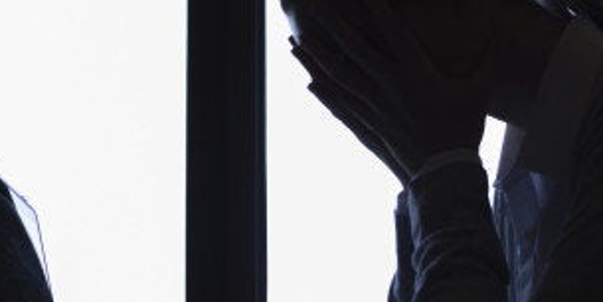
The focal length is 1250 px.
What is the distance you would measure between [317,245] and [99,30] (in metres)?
0.51

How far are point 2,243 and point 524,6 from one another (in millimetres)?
479

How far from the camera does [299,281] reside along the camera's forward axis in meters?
2.04

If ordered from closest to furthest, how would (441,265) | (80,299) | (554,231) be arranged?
(441,265), (554,231), (80,299)

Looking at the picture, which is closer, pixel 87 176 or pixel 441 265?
pixel 441 265

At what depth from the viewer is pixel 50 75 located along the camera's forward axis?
209 cm

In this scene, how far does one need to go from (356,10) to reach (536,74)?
6.6 inches

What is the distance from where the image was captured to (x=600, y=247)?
807mm

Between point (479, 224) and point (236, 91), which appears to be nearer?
point (479, 224)

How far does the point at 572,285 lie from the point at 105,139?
53.5 inches

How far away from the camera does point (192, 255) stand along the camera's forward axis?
203cm

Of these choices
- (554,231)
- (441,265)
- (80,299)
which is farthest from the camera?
(80,299)

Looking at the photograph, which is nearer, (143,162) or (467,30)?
(467,30)

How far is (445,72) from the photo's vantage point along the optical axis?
104 centimetres

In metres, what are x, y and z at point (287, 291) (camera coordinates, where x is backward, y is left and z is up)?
(-2.04, 0.02, -0.23)

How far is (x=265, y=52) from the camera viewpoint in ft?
6.98

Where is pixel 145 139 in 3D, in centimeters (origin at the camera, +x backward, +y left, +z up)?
(-208, 26, 2)

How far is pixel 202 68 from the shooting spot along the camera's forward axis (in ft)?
6.87

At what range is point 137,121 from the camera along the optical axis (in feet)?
6.84

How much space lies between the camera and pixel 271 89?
2.11 meters

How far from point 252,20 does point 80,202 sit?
42 centimetres

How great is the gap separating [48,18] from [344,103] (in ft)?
3.70

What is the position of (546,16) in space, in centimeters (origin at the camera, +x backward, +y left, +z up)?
(-109, -21, 12)
